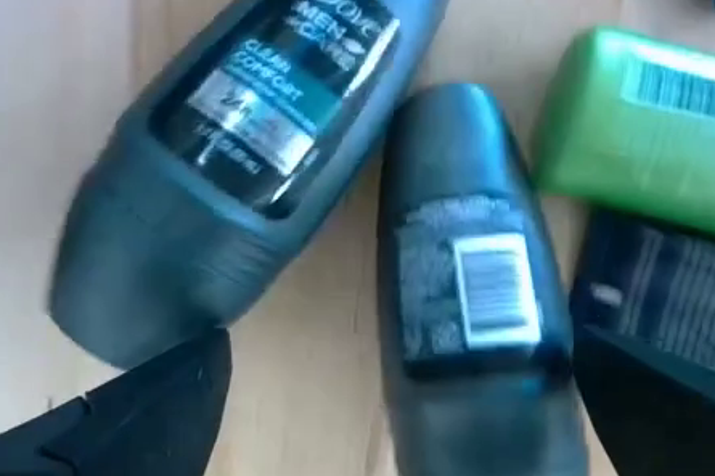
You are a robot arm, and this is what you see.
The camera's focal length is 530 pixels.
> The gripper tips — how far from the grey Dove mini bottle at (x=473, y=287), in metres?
0.022m.
